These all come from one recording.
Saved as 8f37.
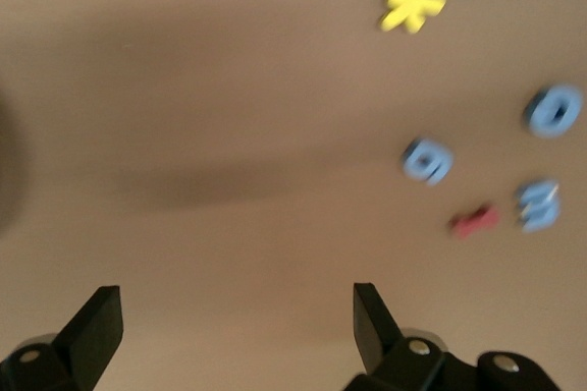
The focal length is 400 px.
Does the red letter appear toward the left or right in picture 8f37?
Right.
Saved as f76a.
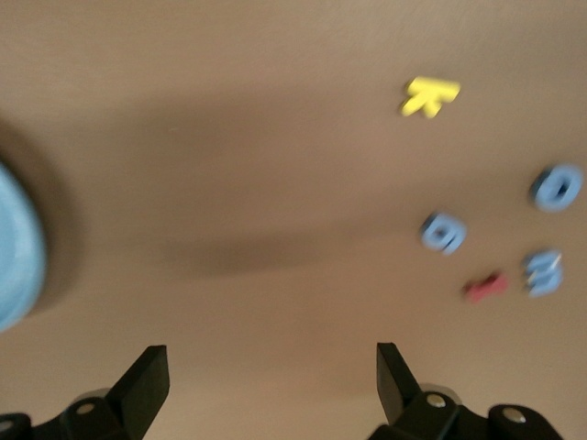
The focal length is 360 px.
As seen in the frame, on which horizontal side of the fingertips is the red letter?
Right.
